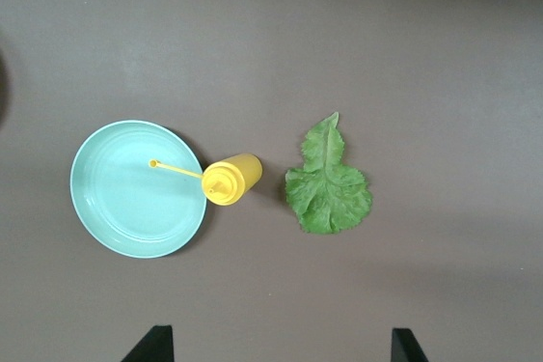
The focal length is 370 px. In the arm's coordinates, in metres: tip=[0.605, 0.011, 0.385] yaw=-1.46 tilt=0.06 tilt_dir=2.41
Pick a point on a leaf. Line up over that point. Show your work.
Leaf: at (328, 194)
Going straight down, the gripper lands at: (312, 200)
Offset right in the image ≈ 0.023 m
Offset up in the image ≈ 0.009 m
Image right, in the arm's axes = (cos(yaw), sin(yaw)) = (cos(-1.46), sin(-1.46)) = (0.111, -0.994)
Image up, in the arm's axes = (-sin(yaw), cos(yaw)) = (0.994, 0.111)
Move = offset right × image right + offset up × image up = 0.023 × (0.111, -0.994) + 0.009 × (0.994, 0.111) = (0.011, -0.022) m
Target = tip + move = (0.605, 0.011) + (0.011, -0.022) = (0.616, -0.011) m
Length of the move = √(0.011² + (-0.022)²) = 0.025 m
Already lined up (within 0.02 m)? 0.025 ≥ 0.02, so no
